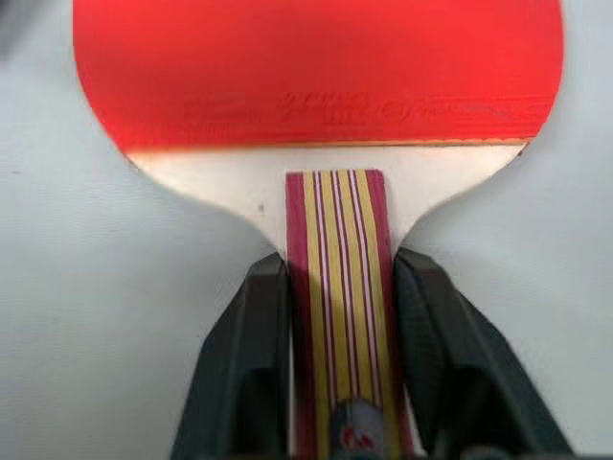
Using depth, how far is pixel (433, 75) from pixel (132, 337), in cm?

10.8

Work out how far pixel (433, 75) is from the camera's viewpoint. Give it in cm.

10.5

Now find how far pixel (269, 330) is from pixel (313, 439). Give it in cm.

2.7

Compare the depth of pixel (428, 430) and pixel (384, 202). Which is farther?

pixel (384, 202)

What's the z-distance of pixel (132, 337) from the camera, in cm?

9.7

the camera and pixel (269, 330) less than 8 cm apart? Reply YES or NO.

YES

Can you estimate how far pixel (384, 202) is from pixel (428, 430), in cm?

4.9

